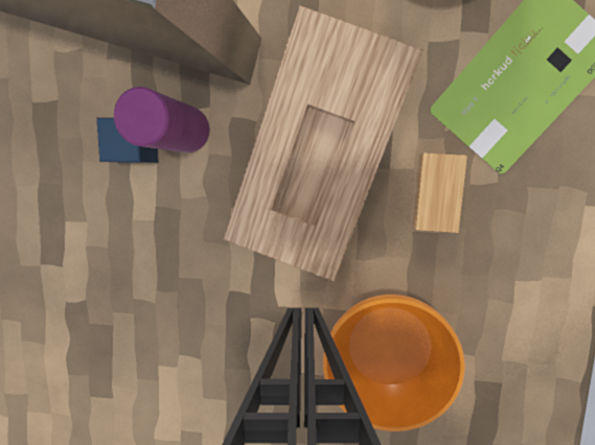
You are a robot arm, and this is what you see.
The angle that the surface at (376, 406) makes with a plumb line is 20°.
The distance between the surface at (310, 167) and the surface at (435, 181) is 0.069 m.
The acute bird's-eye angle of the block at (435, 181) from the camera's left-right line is 87°.
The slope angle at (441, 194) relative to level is 0°.
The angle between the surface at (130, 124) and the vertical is 90°.
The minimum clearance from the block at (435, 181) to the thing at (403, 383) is 0.036 m.
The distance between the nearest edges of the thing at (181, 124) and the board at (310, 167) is 0.030 m.
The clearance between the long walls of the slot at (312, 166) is 0.027 m.
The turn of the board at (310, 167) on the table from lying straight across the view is 70°.
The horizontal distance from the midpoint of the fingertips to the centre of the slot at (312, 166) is 0.044 m.
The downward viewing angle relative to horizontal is 80°.
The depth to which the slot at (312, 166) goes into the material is 0.008 m.
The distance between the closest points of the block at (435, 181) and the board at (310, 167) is 0.020 m.
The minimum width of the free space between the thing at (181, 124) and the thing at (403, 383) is 0.123 m.
